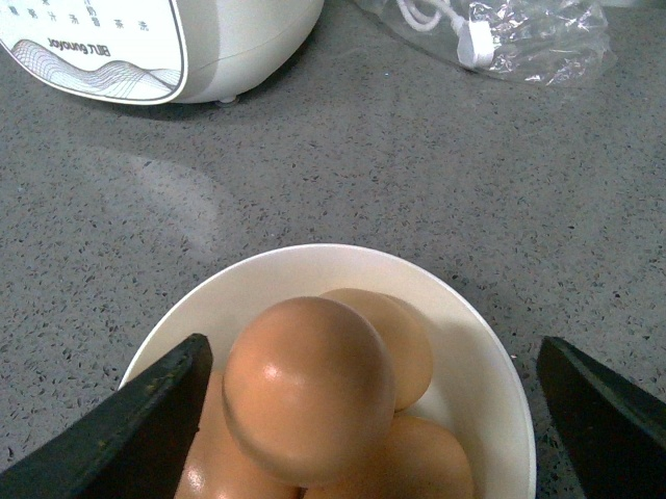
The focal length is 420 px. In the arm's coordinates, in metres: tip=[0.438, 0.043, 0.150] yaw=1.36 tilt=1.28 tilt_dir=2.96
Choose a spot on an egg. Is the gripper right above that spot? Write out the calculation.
Egg: pixel (310, 382)
Spot straight below the gripper: (366, 347)
Error right in the picture ≈ -0.011 m
Error up in the picture ≈ -0.014 m
Picture right, in the arm's axes = (cos(yaw), sin(yaw)) = (cos(1.36), sin(1.36)) = (0.209, 0.978)
Picture up, in the arm's axes = (-sin(yaw), cos(yaw)) = (-0.978, 0.209)
Move = error right · picture right + error up · picture up = -0.011 · (0.209, 0.978) + (-0.014) · (-0.978, 0.209) = (0.011, -0.014) m
New position = tip + move = (0.438, 0.043) + (0.011, -0.014) = (0.449, 0.029) m
Distance to move = √(0.011² + (-0.014)²) = 0.018 m
Lined up (within 0.02 m)? 0.018 < 0.02, so yes
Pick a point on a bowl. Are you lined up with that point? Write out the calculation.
Bowl: pixel (475, 397)
Spot straight below the gripper: (366, 347)
Error right in the picture ≈ 0.034 m
Error up in the picture ≈ 0.004 m
Picture right, in the arm's axes = (cos(yaw), sin(yaw)) = (cos(1.36), sin(1.36)) = (0.209, 0.978)
Picture up, in the arm's axes = (-sin(yaw), cos(yaw)) = (-0.978, 0.209)
Move = error right · picture right + error up · picture up = 0.034 · (0.209, 0.978) + 0.004 · (-0.978, 0.209) = (0.003, 0.034) m
New position = tip + move = (0.438, 0.043) + (0.003, 0.034) = (0.441, 0.077) m
Distance to move = √(0.003² + 0.034²) = 0.034 m
Lined up (within 0.02 m)? 0.034 ≥ 0.02, so no
